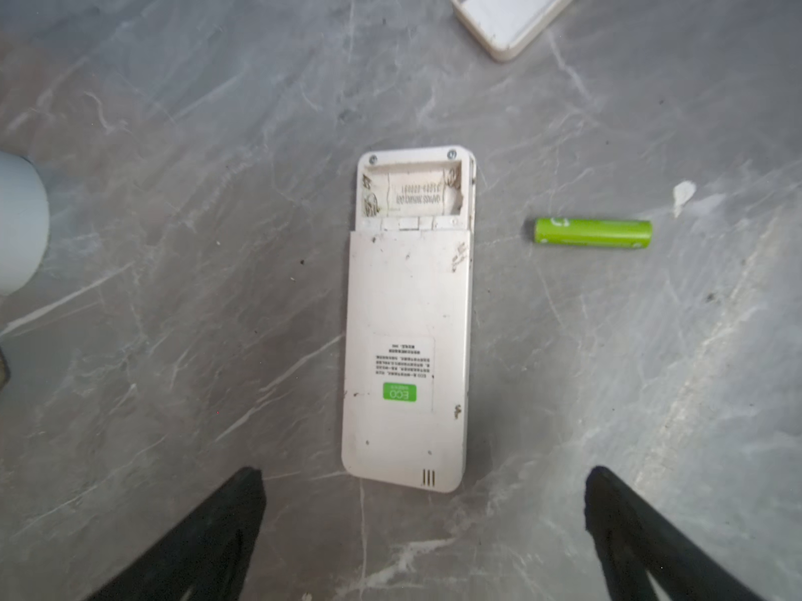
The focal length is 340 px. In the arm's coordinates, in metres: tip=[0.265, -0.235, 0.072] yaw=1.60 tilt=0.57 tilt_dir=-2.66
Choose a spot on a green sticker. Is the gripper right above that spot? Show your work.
Green sticker: pixel (394, 391)
Spot straight below the gripper: (451, 433)
Error right in the image ≈ -0.025 m
Error up in the image ≈ 0.015 m
Image right, in the arm's axes = (cos(yaw), sin(yaw)) = (cos(1.60), sin(1.60)) = (-0.029, 1.000)
Image up, in the arm's axes = (-sin(yaw), cos(yaw)) = (-1.000, -0.029)
Move = error right * image right + error up * image up = -0.025 * (-0.029, 1.000) + 0.015 * (-1.000, -0.029) = (-0.014, -0.025) m
Target = tip + move = (0.265, -0.235) + (-0.014, -0.025) = (0.251, -0.260) m
Length of the move = sqrt((-0.014)^2 + (-0.025)^2) = 0.029 m
Lined up (within 0.02 m)? 0.029 >= 0.02, so no
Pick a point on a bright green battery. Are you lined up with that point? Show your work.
Bright green battery: pixel (585, 232)
Spot straight below the gripper: (451, 433)
Error right in the image ≈ 0.053 m
Error up in the image ≈ 0.075 m
Image right, in the arm's axes = (cos(yaw), sin(yaw)) = (cos(1.60), sin(1.60)) = (-0.029, 1.000)
Image up, in the arm's axes = (-sin(yaw), cos(yaw)) = (-1.000, -0.029)
Move = error right * image right + error up * image up = 0.053 * (-0.029, 1.000) + 0.075 * (-1.000, -0.029) = (-0.077, 0.051) m
Target = tip + move = (0.265, -0.235) + (-0.077, 0.051) = (0.188, -0.184) m
Length of the move = sqrt((-0.077)^2 + 0.051^2) = 0.092 m
Lined up (within 0.02 m)? 0.092 >= 0.02, so no
